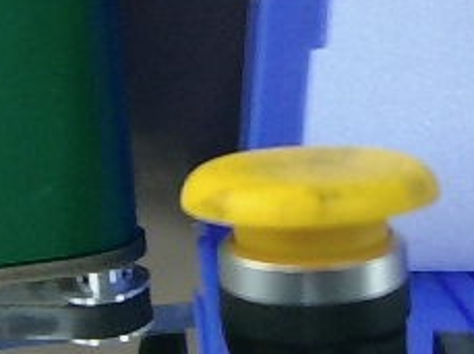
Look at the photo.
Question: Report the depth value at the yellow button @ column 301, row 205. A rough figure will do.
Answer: about 15 centimetres

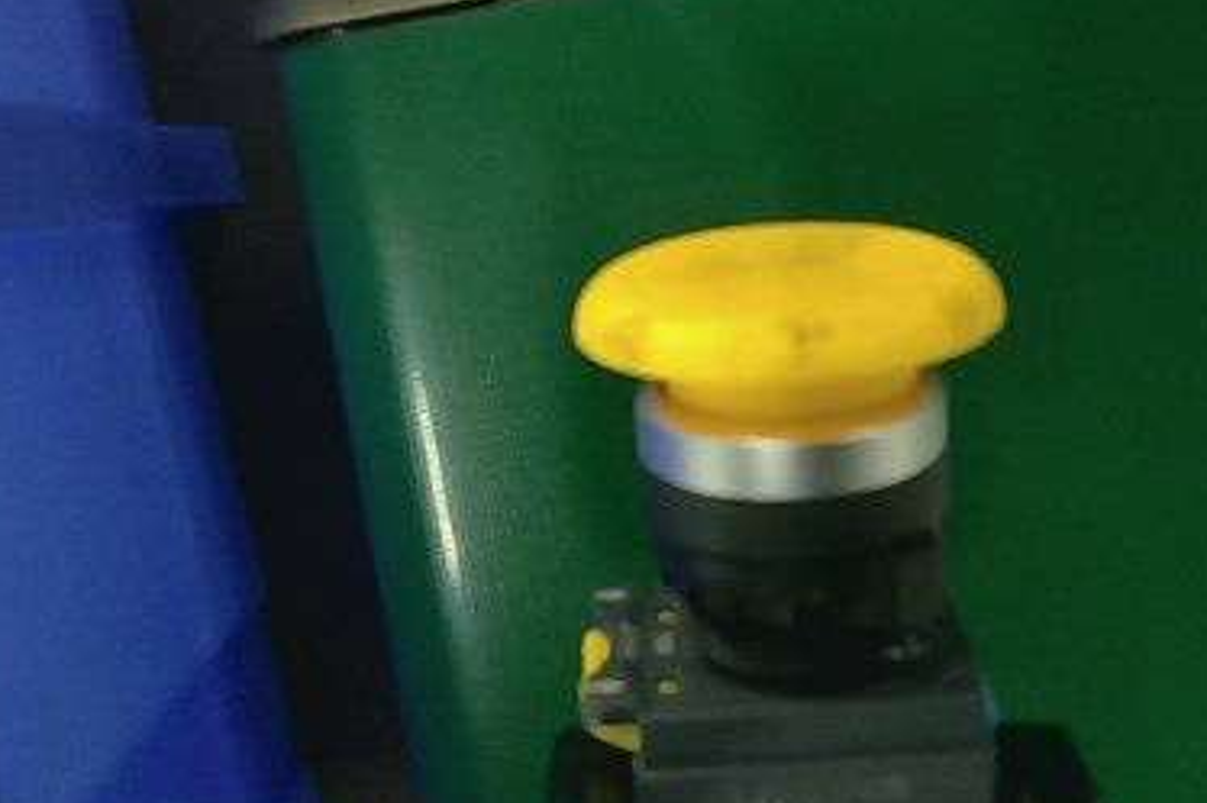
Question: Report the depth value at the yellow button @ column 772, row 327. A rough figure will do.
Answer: about 14 centimetres

